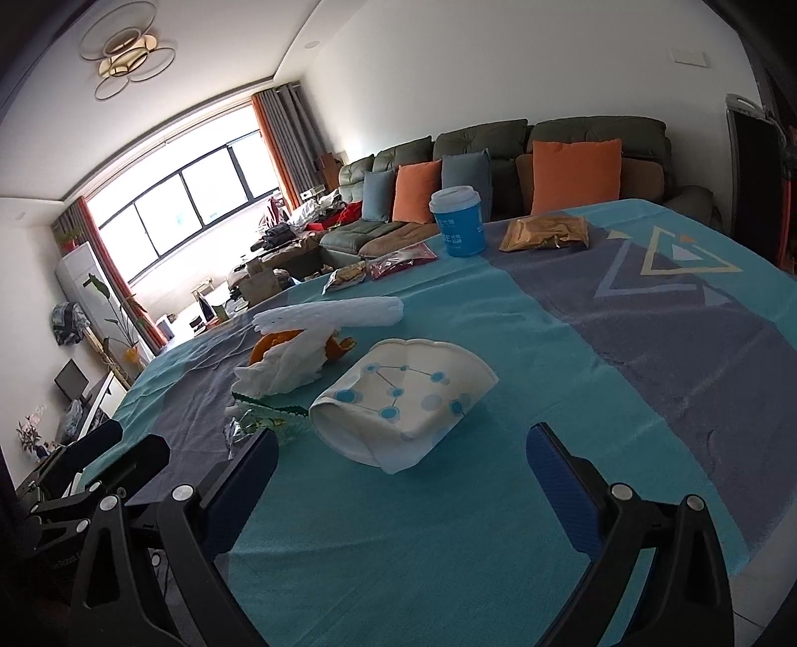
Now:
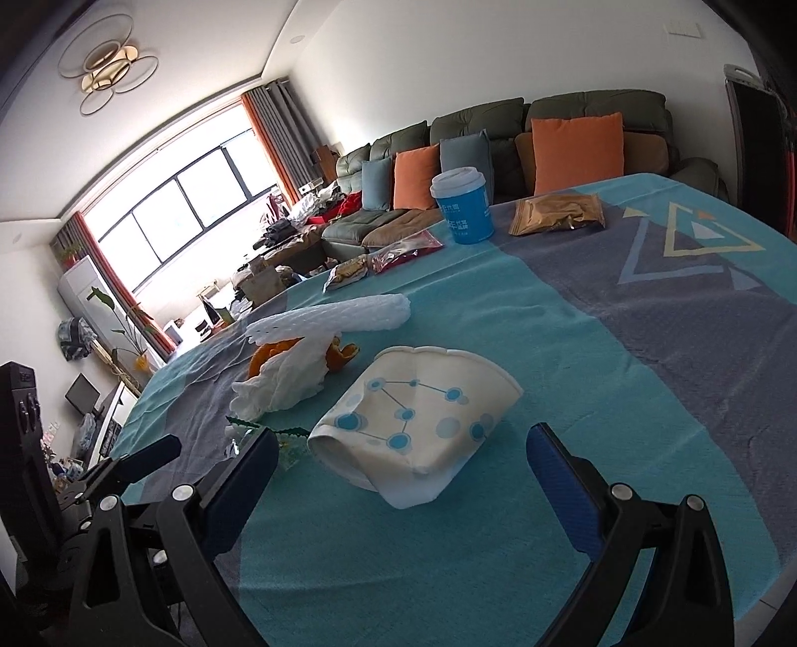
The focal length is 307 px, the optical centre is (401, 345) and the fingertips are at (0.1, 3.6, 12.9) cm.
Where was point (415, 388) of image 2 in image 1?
[405, 372]
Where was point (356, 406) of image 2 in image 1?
[353, 385]
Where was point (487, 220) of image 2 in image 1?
[479, 236]
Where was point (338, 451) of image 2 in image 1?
[336, 417]
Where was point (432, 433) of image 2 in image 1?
[418, 406]
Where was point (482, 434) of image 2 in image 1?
[460, 410]
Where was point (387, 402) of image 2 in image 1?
[380, 383]
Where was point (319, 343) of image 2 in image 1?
[320, 335]
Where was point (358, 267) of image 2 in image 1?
[357, 272]
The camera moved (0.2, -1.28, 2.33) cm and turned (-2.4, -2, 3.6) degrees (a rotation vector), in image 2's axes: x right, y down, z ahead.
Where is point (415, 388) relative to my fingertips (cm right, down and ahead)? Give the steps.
Same point in image 1: (405, 372)
Lens distortion: small
Corrected for the turn = (405, 372) rotated by (2.4, 2, -3.6) degrees = (417, 358)
Parallax in y = 358 - 388 = -30 px
Pixels from centre = 358 - 345 = 13 px
Depth = (focal length · move down - pixels from centre · move ahead) / parallax = (307 · (-1.28) - 13 · 2.33) / (-30) = (-392.96 - 30.29) / (-30) = -423.25 / (-30) = 14.1 cm
Right of the camera = (x - centre x) · depth / focal length = (415 - 401) · 14.1 / 307 = 0.6 cm
Down from the camera = (y - centre y) · depth / focal length = (388 - 345) · 14.1 / 307 = 2.0 cm
From the fingertips = (right, down, depth) - fingertips = (0.6, 2.0, 14.1) - (0.1, 3.6, 12.9) = (0.5, -1.6, 1.2) cm
Would closing now pinch that exact spot? no
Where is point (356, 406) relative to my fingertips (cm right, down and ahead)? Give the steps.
Same point in image 1: (353, 385)
Lens distortion: small
Corrected for the turn = (353, 385) rotated by (2.4, 2, -3.6) degrees = (366, 374)
Parallax in y = 374 - 406 = -32 px
Pixels from centre = 374 - 345 = 29 px
Depth = (focal length · move down - pixels from centre · move ahead) / parallax = (307 · (-1.28) - 29 · 2.33) / (-32) = (-392.96 - 67.57) / (-32) = -460.53 / (-32) = 14.4 cm
Right of the camera ≈ -2.2 cm
Down from the camera ≈ 3.0 cm
From the fingertips = (right, down, depth) - fingertips = (-2.2, 3.0, 14.4) - (0.1, 3.6, 12.9) = (-2.3, -0.6, 1.5) cm
Would closing now pinch that exact spot? no
